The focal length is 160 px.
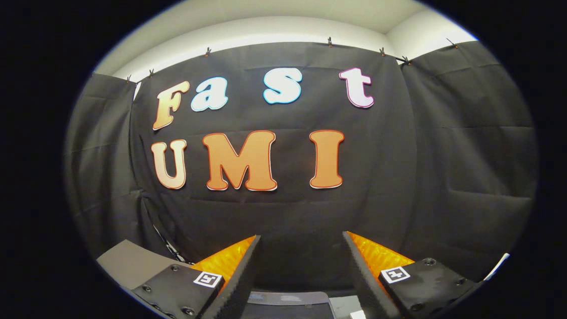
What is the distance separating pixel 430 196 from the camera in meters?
0.629

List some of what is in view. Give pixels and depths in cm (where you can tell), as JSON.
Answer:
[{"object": "black cloth wall", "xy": [296, 215], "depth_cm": 82.3}, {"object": "washing machine", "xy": [287, 316]}, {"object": "grey worktop", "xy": [126, 265]}]

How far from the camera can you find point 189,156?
0.845 meters

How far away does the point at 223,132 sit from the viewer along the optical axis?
830mm

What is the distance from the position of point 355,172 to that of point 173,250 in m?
1.597

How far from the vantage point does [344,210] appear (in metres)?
0.807

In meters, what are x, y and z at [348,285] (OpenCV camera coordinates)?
(0.468, 1.099, 0.824)

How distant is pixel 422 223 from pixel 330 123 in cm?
87.5

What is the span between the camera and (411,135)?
2.516ft

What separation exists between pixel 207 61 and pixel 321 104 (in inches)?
33.02

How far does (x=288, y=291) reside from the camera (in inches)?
33.79

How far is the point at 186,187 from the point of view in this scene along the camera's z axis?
86.3 cm

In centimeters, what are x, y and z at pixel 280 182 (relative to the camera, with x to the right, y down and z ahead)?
(-1.6, 13.1, 82.2)

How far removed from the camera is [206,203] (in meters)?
0.859

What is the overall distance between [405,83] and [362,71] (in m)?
0.338
